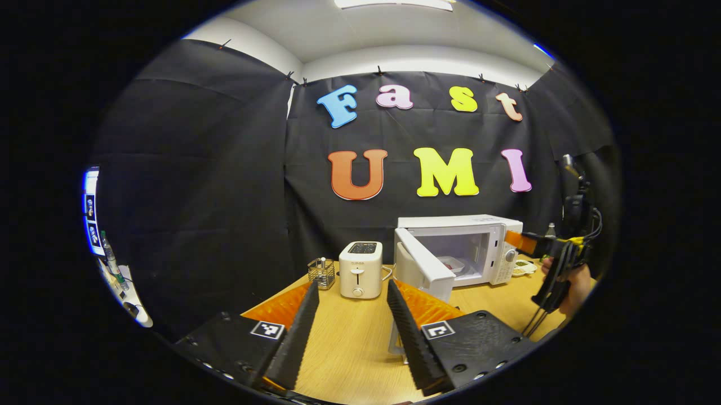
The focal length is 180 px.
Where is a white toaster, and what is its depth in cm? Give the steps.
Position in the image: (361, 255)
Edges: (339, 270), (381, 270)
Size in pixels = 381 - 339 = 42 px
Actual size ~ 10.8 cm
Depth = focal length * actual size / size in pixels = 180 * 10.8 / 42 = 46.3 cm
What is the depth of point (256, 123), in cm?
70.9
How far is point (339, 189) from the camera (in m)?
0.869
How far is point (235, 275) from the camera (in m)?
0.576
